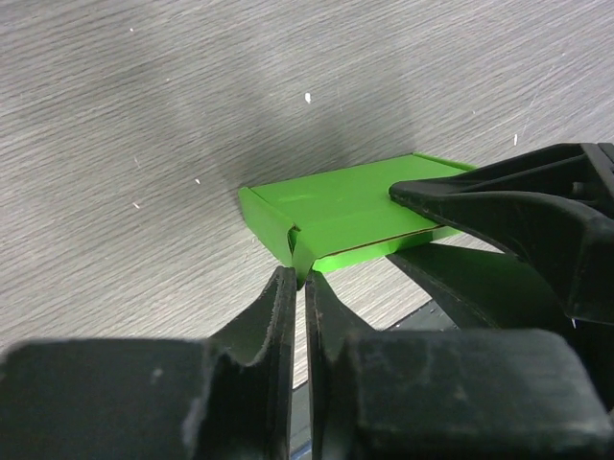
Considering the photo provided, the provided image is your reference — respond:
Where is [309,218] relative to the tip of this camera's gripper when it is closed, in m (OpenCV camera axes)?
(0.004, -0.025, 0.020)

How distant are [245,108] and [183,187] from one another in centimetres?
5.5

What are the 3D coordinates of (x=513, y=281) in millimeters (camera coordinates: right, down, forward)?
(82, 20, 148)

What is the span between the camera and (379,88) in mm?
238

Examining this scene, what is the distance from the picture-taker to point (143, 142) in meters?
0.192

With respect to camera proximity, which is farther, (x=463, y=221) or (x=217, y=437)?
(x=463, y=221)

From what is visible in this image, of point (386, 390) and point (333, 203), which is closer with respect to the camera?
point (386, 390)

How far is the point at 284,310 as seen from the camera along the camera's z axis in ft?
0.344

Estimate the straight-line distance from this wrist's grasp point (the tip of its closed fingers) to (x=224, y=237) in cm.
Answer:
9.1

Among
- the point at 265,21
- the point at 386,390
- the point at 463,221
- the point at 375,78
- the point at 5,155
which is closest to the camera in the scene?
the point at 386,390

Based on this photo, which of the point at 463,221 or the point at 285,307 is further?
the point at 463,221

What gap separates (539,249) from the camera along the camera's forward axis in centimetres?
9.8

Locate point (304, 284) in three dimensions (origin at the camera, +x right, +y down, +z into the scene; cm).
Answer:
(-0.1, 2.0, 14.7)

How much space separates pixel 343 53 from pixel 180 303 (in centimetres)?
17.9

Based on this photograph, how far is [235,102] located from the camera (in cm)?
20.5

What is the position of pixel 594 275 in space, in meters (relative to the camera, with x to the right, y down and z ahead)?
(0.059, 0.009, 0.077)

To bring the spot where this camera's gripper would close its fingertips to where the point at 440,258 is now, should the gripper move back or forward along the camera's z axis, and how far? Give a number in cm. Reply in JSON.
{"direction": "forward", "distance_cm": 2.1}

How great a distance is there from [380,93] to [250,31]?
3.50 inches

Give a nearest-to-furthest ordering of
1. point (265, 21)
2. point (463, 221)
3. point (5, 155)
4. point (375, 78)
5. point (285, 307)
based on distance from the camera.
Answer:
1. point (285, 307)
2. point (463, 221)
3. point (5, 155)
4. point (265, 21)
5. point (375, 78)

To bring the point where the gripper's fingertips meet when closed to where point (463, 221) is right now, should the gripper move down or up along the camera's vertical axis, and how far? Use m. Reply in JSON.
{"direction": "up", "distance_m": 0.022}

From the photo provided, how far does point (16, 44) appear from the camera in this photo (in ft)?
0.528

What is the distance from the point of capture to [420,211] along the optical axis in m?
0.162

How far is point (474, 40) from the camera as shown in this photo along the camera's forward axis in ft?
0.843

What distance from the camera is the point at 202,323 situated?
0.237 metres

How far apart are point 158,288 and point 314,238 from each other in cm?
11.7

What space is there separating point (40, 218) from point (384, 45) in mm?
214

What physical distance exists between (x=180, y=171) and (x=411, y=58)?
16.1 centimetres
